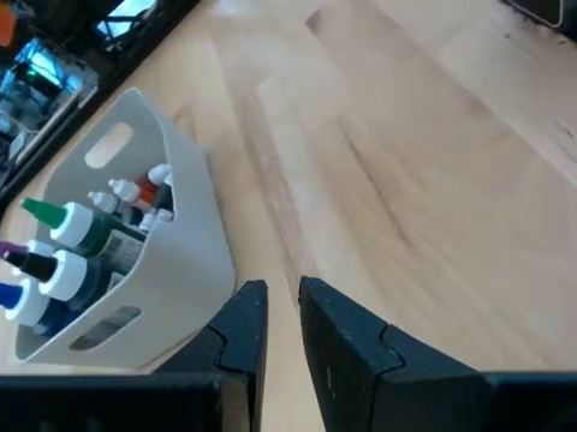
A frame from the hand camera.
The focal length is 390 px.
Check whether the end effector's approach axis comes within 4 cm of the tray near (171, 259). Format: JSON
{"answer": false}
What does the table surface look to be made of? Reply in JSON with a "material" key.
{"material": "wood"}
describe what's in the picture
A black two-fingered gripper is over a light wooden table, with a pale bin of coloured-cap bottles on the left.
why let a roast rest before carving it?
Resting helps the meat hold on to its juices when you cut it.
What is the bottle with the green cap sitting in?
the pale plastic bin
